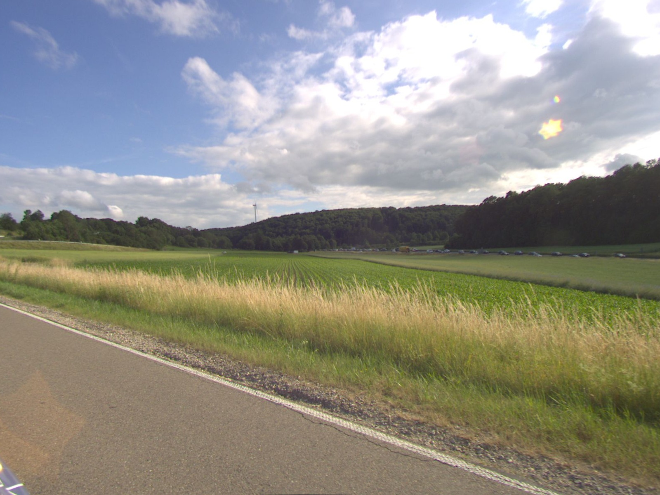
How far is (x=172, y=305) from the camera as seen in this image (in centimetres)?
1043

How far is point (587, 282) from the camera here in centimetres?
3995

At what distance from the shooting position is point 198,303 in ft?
30.7

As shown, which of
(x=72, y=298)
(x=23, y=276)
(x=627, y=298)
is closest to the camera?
(x=72, y=298)

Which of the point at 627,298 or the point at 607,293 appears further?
the point at 607,293

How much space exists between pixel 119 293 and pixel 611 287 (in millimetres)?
38232

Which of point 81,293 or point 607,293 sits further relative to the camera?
point 607,293

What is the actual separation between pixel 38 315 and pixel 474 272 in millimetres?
59625

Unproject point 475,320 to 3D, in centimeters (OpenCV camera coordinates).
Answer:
(634, 310, 1839)

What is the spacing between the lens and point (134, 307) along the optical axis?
11.0 metres

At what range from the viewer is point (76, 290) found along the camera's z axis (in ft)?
46.4

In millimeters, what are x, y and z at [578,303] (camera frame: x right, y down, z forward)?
(16024, 3534, 27640)

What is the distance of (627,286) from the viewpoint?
114 ft

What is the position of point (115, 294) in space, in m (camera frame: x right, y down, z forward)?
(-6.51, 1.38, 12.10)

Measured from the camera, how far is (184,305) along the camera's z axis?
32.4 ft

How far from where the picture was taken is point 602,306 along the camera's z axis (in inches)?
1019

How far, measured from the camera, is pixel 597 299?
30201 millimetres

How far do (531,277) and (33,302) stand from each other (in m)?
48.4

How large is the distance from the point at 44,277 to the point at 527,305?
25216 millimetres

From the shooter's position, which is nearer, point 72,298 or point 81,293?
point 72,298

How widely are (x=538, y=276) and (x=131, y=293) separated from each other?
48.0 m

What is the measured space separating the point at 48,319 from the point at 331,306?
6.86 meters

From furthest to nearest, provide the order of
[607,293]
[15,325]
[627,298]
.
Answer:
[607,293] > [627,298] > [15,325]
